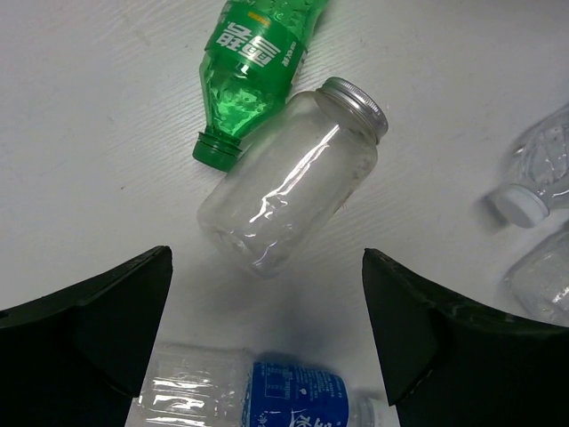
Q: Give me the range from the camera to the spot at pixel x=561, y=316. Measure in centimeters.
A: I'd estimate 27.3 centimeters.
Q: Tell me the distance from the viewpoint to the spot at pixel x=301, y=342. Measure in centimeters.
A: 28.8 centimeters from the camera.
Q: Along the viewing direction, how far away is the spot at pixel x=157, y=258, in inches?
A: 5.3 inches, roughly.
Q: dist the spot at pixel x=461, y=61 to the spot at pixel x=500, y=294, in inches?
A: Around 7.5 inches.
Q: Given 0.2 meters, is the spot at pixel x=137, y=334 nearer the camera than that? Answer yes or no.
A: Yes.
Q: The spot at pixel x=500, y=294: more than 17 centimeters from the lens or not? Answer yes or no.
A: Yes.
